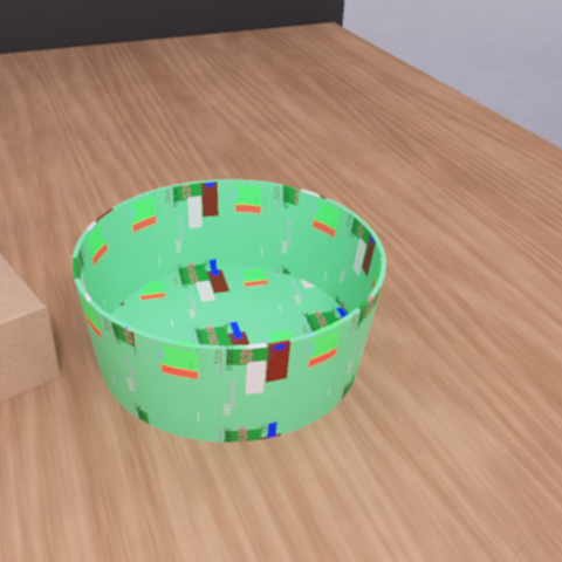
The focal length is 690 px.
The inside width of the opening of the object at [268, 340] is 133 mm.
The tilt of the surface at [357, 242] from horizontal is 85 degrees.
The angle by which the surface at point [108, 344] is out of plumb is 6 degrees.
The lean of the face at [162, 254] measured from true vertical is 6 degrees.
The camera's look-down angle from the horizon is 35 degrees.
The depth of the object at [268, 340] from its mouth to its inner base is 49 mm.
